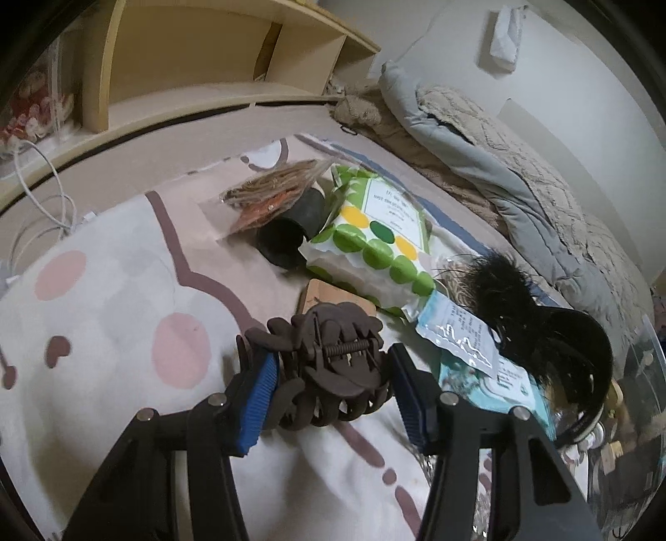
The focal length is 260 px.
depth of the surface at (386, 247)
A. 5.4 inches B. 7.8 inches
B.
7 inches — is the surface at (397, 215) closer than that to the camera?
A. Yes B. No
B.
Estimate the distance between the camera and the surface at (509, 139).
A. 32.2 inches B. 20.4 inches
B.
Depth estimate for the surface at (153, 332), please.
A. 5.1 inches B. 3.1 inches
A.
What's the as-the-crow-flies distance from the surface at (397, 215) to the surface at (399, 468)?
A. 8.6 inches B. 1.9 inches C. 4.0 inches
A.
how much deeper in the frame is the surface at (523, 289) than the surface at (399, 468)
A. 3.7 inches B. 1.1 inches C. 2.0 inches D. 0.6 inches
A.
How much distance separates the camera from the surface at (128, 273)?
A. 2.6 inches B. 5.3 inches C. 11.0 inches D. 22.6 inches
B.
